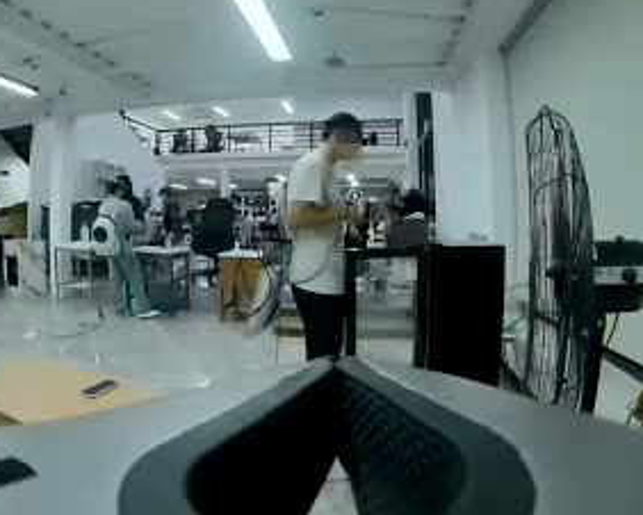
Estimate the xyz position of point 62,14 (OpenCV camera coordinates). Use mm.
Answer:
(-2548, -2187, 2344)

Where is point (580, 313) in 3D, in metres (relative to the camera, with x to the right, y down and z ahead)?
(0.625, 0.159, 0.728)

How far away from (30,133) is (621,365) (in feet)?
25.876

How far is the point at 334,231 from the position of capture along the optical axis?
68.45 inches

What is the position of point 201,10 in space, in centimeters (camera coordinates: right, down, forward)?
(-114.8, -223.1, 258.0)

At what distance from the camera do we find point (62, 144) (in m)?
4.549

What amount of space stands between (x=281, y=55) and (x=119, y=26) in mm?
1727

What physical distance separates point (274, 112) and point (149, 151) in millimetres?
2324

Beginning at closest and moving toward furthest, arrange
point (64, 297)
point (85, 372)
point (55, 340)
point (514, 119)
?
point (85, 372) < point (514, 119) < point (55, 340) < point (64, 297)

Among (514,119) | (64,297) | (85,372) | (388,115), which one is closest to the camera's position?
(85,372)

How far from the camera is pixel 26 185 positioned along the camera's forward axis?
15.893 feet

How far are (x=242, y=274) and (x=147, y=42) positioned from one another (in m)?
2.855

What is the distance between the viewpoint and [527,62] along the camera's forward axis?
2.213m

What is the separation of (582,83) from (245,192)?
4.254 metres

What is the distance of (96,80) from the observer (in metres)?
3.786

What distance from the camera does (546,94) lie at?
2.033m

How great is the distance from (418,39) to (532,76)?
153.8 centimetres

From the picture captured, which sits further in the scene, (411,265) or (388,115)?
(388,115)

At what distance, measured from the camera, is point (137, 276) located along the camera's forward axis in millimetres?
4192

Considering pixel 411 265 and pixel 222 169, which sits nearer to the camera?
pixel 411 265

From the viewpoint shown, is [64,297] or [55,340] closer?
[55,340]

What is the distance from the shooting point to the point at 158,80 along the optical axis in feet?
13.728

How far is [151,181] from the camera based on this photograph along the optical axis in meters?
5.425
